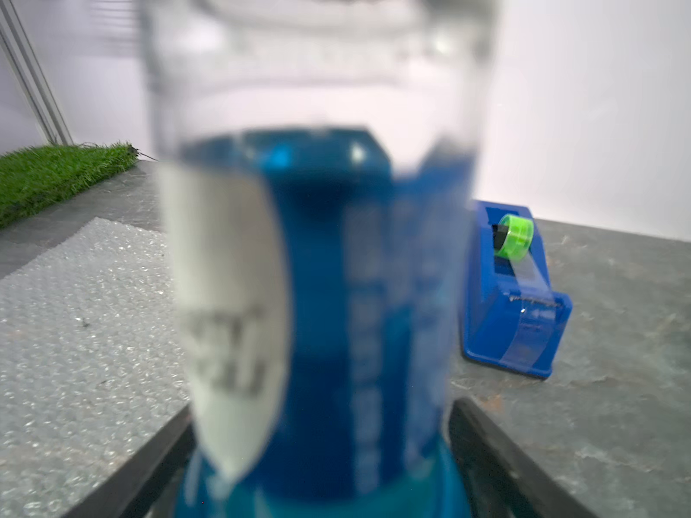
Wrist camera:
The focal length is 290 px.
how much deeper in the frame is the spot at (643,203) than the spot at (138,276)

About 12.5 cm.

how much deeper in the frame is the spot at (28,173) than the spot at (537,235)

About 15.9 cm.

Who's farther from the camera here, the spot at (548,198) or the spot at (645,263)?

The spot at (548,198).

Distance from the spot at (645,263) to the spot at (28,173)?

About 85.0 cm.

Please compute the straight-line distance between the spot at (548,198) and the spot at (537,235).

About 22.0 cm.

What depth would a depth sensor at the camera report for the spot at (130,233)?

About 36.0 cm.

